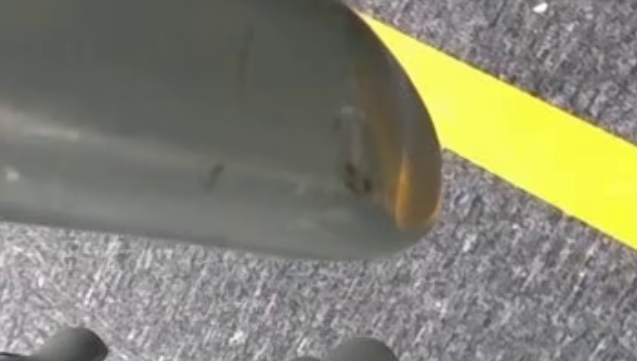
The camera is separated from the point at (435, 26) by 651 mm.
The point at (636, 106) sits 614 mm from the camera.
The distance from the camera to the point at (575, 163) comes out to 629 mm.
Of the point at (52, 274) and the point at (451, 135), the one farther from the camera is the point at (52, 274).
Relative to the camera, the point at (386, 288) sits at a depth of 686 mm.
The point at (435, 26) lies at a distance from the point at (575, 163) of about 148 mm.
